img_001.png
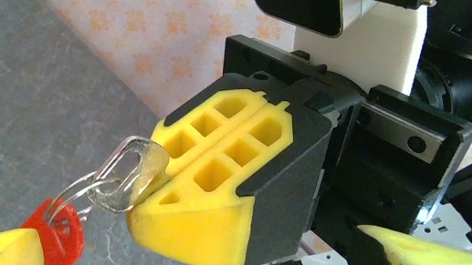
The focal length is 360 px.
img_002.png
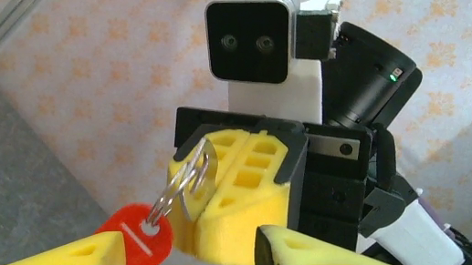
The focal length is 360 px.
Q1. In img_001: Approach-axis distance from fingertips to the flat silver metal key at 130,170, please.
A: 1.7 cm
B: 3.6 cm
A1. A

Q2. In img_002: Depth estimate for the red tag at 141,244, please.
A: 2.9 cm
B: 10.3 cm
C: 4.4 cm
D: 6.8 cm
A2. B

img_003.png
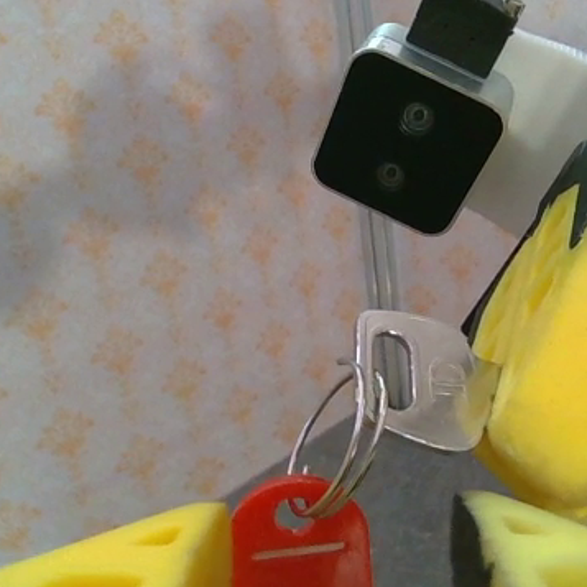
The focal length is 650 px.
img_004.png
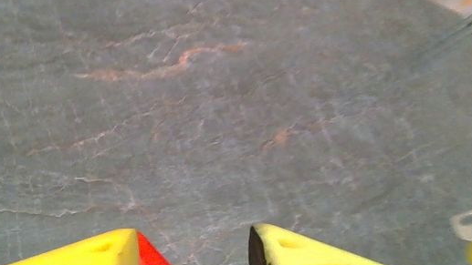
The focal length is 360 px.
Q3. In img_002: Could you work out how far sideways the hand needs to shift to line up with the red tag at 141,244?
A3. 1.5 cm left

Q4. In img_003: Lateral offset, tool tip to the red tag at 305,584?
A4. 0.6 cm left

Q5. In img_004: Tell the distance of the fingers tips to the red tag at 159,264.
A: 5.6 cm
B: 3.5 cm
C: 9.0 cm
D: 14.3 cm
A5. D

